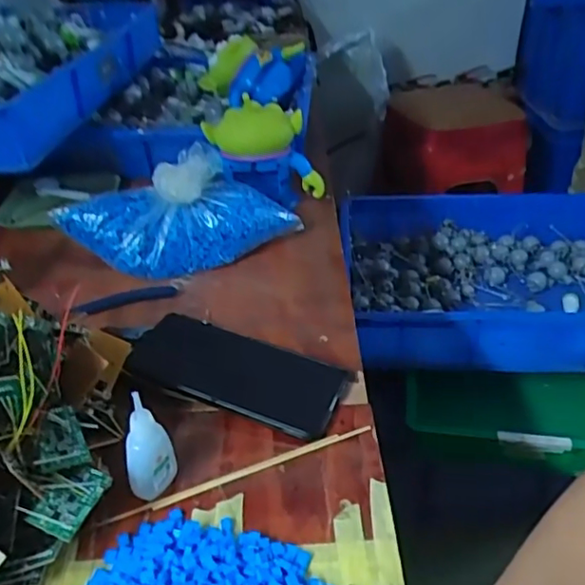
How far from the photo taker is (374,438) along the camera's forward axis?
0.451 meters

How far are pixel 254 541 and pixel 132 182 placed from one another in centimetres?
67.4

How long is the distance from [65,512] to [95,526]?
4.6 centimetres

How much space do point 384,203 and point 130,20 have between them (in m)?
0.654

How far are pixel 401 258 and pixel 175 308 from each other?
0.734 metres

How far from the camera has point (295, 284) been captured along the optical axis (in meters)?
0.629

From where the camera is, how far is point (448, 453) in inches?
35.72

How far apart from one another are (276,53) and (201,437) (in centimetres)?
84.6

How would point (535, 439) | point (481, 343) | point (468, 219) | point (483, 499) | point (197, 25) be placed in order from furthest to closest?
point (197, 25) > point (468, 219) > point (483, 499) > point (481, 343) > point (535, 439)

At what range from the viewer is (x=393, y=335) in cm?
95.4

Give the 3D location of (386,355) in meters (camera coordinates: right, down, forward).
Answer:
(0.156, 0.105, 0.981)

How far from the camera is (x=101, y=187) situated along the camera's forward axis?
3.044 feet

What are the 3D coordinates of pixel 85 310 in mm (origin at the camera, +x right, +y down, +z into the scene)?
(-215, 18, 614)

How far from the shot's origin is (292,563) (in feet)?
1.174

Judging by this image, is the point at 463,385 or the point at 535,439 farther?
the point at 463,385

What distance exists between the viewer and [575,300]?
3.577ft

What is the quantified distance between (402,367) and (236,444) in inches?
23.43

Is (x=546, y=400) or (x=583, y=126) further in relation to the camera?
(x=583, y=126)

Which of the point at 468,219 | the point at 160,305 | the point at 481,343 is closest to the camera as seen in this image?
the point at 160,305

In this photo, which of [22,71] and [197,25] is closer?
[22,71]

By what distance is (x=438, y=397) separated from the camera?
104.7cm

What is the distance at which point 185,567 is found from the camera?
1.147 ft

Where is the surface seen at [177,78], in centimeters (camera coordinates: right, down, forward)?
(-23.9, -44.3, 122.0)
